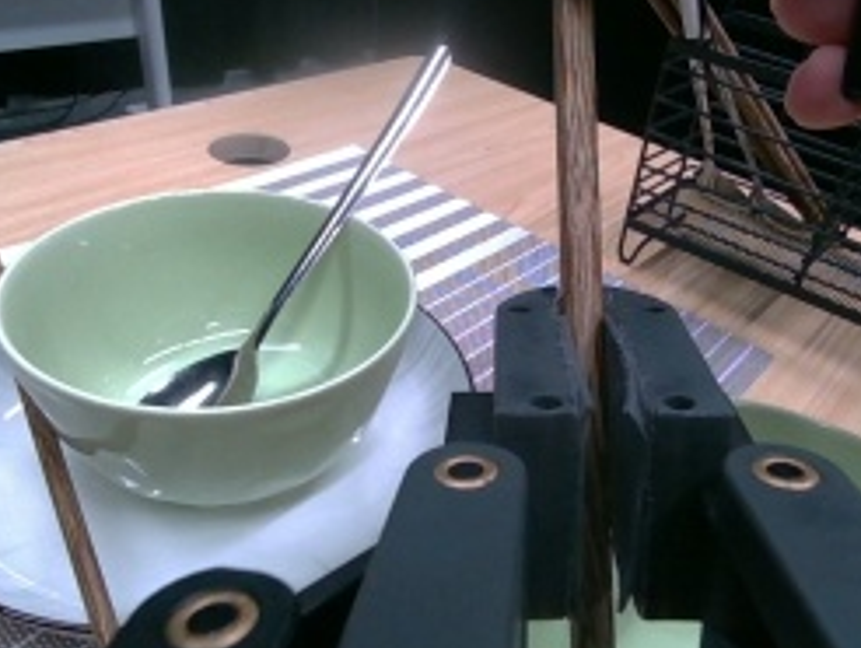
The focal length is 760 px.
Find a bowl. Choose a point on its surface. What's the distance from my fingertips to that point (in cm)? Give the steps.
Where the fingertips would meet: pixel (570, 360), depth ≈ 11.4 cm
Bowl: pixel (141, 288), depth ≈ 26.8 cm
Ahead = object depth - fingertip depth = 26.8 - 11.4 = 15.4 cm
Right of the fingertips ≈ -13.8 cm
Down from the fingertips ≈ -1.5 cm
Total distance = √(ahead² + right² + down²) = √(15.4² + (-13.8)² + (-1.5)²) = 20.7 cm
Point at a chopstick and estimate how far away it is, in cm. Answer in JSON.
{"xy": [43, 432], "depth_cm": 22.0}
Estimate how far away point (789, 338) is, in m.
0.389
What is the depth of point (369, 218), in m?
0.427
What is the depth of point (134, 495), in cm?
24.7
